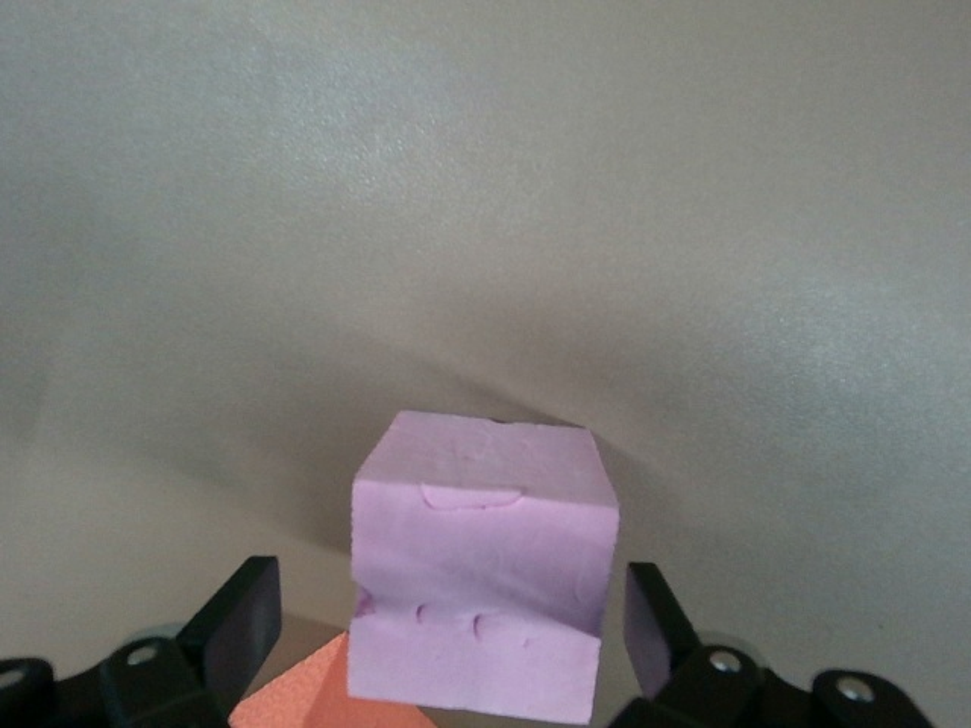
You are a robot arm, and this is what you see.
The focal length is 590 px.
If the pink block at (483, 522) had been mistakenly moved to exactly where the orange block at (308, 696) is, which way would it need to go back in the image, right or left? Format: JSON
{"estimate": "right"}
If this image were spun half a turn, would the gripper appear right of the orange block at (308, 696)? Format: JSON
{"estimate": "no"}
